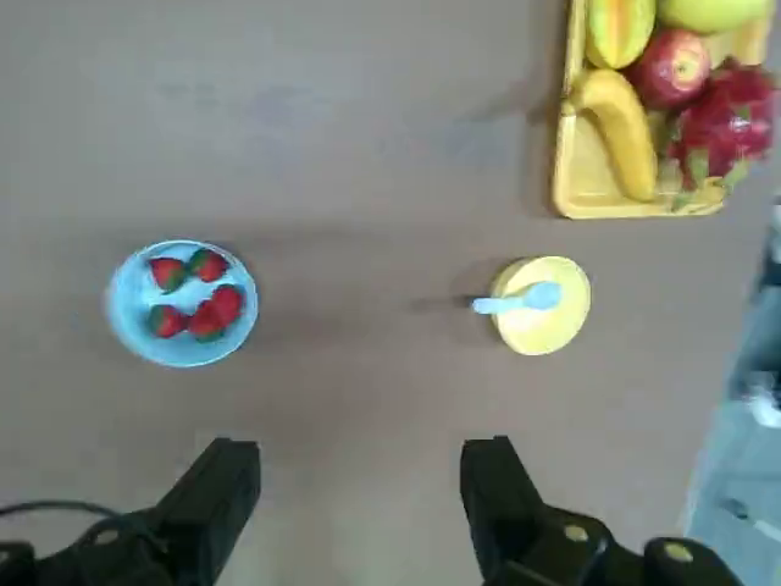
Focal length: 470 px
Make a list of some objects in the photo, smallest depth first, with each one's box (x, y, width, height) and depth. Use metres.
- red strawberry: [149, 258, 38, 35], 0.420 m
- red strawberry: [148, 305, 40, 33], 0.423 m
- blue plate: [106, 241, 153, 126], 0.427 m
- red strawberry: [188, 248, 40, 34], 0.431 m
- red strawberry: [188, 300, 35, 43], 0.434 m
- red strawberry: [211, 284, 32, 43], 0.440 m
- red apple: [626, 29, 84, 80], 0.476 m
- red dragon fruit: [668, 57, 108, 152], 0.486 m
- yellow banana: [565, 70, 93, 131], 0.510 m
- light blue spoon: [472, 281, 89, 34], 0.551 m
- yellow tray: [553, 0, 222, 219], 0.565 m
- yellow bowl: [492, 256, 99, 99], 0.573 m

